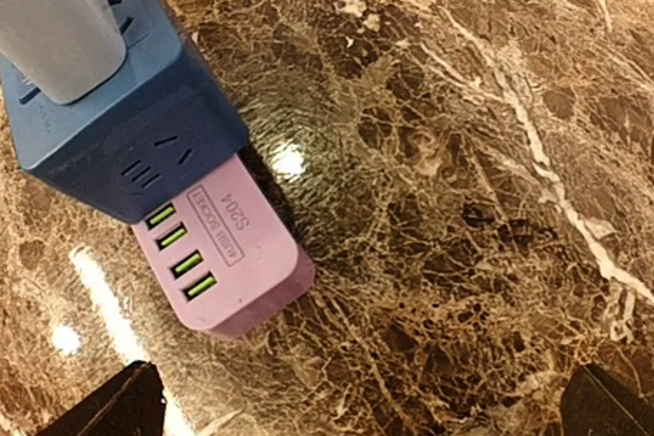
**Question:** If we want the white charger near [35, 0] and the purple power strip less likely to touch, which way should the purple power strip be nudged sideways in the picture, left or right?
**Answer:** right

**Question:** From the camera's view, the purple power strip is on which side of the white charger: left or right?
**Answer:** right

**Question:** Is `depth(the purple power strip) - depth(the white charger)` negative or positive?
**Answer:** positive

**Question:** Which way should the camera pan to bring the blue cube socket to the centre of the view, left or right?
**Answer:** left

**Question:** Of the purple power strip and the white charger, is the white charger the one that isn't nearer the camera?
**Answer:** no

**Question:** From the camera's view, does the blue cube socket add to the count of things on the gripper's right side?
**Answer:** no

